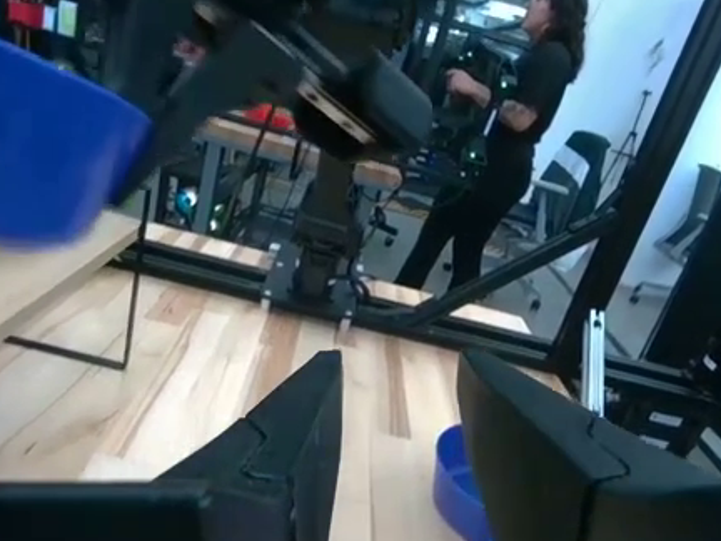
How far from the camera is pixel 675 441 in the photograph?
784 millimetres

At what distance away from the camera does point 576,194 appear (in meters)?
3.167

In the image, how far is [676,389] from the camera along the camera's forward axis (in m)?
0.769

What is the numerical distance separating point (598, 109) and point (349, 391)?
3.631 m

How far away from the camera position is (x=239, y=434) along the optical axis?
6.8 cm

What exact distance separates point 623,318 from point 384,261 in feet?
5.377

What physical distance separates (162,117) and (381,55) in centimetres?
9.7

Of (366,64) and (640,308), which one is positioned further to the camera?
(640,308)

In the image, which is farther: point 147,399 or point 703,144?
point 703,144

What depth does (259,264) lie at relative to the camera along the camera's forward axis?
813 mm

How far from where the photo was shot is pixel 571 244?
68.7 centimetres

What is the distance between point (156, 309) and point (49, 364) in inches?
6.11

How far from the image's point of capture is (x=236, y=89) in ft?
0.666

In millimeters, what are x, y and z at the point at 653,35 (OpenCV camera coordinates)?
(1882, -1508, 3497)

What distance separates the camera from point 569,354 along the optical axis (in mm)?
745

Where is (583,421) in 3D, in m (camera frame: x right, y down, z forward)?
(0.030, 0.021, 0.073)

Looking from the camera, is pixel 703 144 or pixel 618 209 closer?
pixel 618 209

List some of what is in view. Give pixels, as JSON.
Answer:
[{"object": "person", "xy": [521, 112]}]
